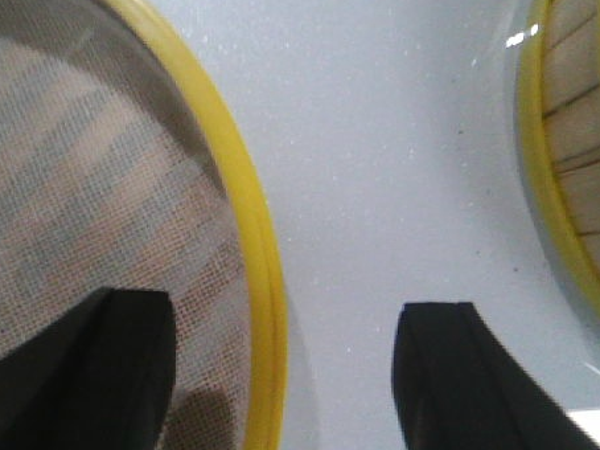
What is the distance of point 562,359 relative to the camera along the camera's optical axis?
7.92 inches

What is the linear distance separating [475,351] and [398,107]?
0.120 metres

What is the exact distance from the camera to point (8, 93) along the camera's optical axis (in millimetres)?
173

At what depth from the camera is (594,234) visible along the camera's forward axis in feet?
0.582

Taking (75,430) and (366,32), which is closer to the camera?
(75,430)

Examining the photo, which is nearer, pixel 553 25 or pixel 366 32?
pixel 553 25

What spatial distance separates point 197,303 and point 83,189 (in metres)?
0.043

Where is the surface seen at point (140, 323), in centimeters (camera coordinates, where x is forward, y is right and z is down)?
(10.4, -2.5, 1.6)

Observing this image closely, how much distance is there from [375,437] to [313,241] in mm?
61

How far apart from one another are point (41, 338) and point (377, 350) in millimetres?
123

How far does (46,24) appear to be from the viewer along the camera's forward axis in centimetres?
16.9

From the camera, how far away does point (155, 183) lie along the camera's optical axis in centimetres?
17.1

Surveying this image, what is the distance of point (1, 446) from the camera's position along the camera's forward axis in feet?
0.232

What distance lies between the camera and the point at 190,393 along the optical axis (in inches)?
6.58

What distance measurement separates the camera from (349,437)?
19.7 cm

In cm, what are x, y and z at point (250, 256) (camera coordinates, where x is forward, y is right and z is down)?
(13.5, -1.0, 0.6)

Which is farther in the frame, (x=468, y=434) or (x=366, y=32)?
(x=366, y=32)

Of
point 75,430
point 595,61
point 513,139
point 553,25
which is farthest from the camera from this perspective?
point 513,139

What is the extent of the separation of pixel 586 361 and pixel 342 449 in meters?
0.078

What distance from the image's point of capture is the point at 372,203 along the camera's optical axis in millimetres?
203

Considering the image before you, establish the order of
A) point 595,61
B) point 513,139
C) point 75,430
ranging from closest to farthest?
1. point 75,430
2. point 595,61
3. point 513,139

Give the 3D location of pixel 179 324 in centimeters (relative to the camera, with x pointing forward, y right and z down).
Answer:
(17.0, -3.2, 2.6)

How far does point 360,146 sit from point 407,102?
2.1 centimetres
